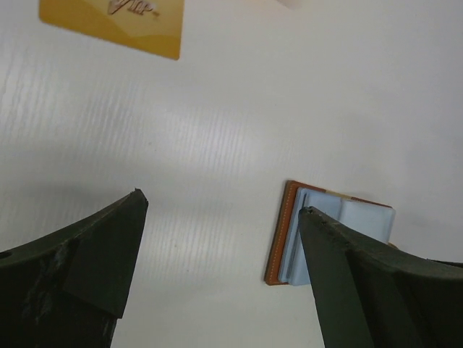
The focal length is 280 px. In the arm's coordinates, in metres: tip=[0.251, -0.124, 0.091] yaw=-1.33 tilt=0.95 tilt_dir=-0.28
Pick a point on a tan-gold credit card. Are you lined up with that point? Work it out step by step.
Tan-gold credit card: pixel (147, 25)
Spot straight below the gripper: (167, 195)
Gap right in the image ≈ -0.013 m
Gap up in the image ≈ 0.118 m
Image right, in the arm's axes = (cos(yaw), sin(yaw)) = (cos(-1.33), sin(-1.33)) = (0.238, -0.971)
Image up, in the arm's axes = (-sin(yaw), cos(yaw)) = (0.971, 0.238)
Move = gap right · image right + gap up · image up = -0.013 · (0.238, -0.971) + 0.118 · (0.971, 0.238) = (0.111, 0.041) m
Target = tip + move = (0.251, -0.124) + (0.111, 0.041) = (0.362, -0.083) m
Distance to move = √(0.111² + 0.041²) = 0.118 m
Lined up (within 0.02 m)? 0.118 ≥ 0.02, so no
